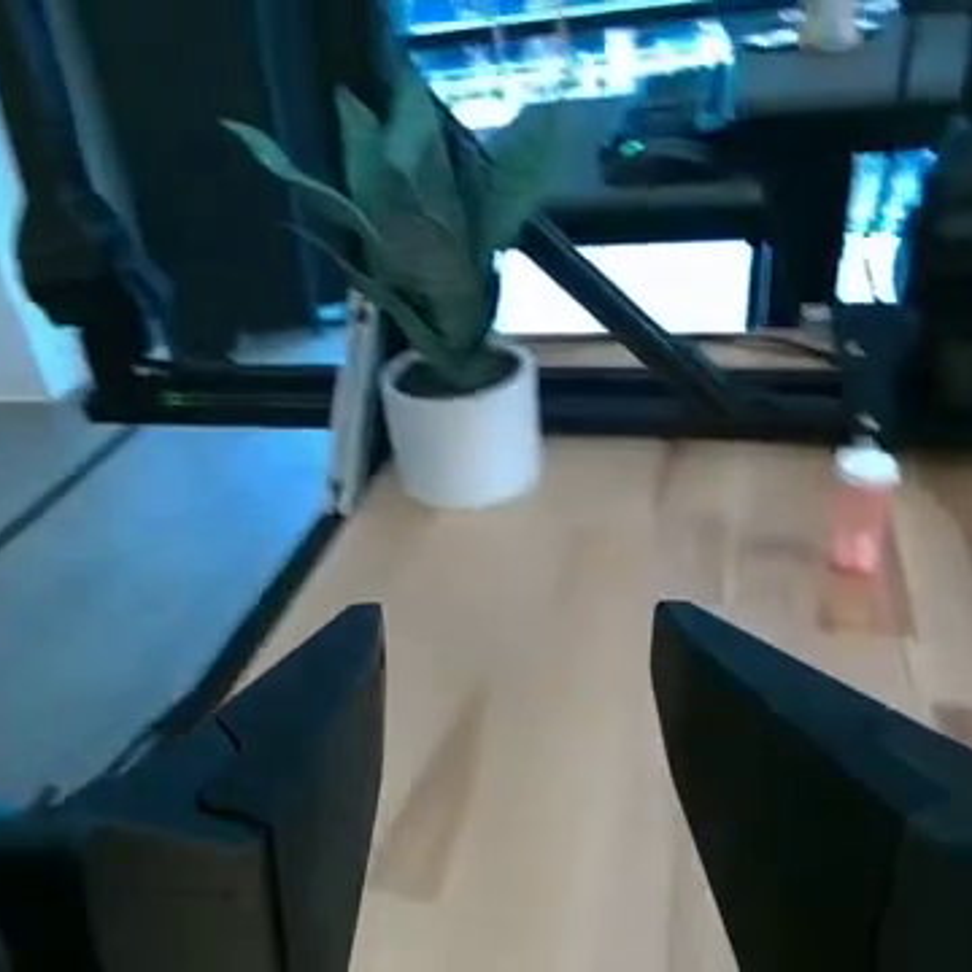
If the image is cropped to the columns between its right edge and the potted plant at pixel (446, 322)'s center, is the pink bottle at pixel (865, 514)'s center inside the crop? yes
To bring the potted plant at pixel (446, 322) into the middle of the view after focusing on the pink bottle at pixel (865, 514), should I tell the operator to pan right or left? left
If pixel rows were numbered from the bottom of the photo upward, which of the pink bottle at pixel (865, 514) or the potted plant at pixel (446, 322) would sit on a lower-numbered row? the pink bottle
